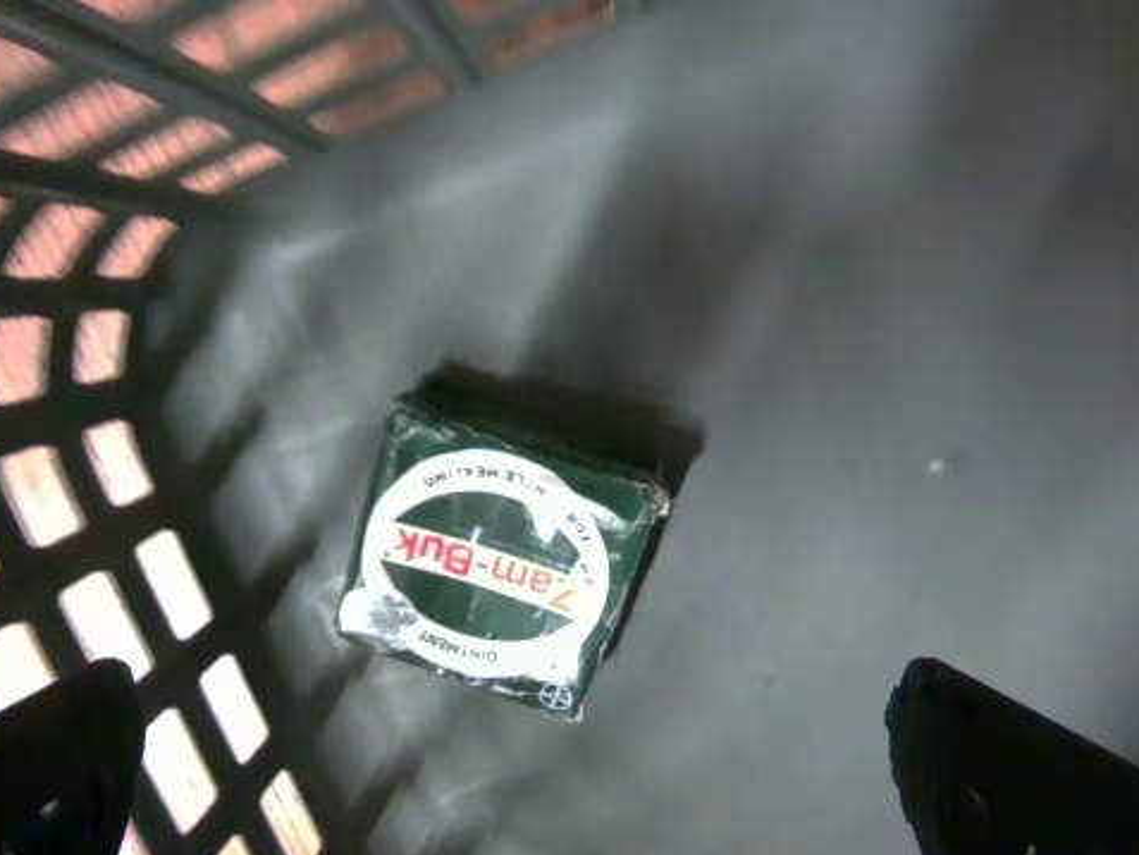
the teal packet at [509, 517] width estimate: 6.1 cm.
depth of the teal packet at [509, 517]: 17.1 cm.
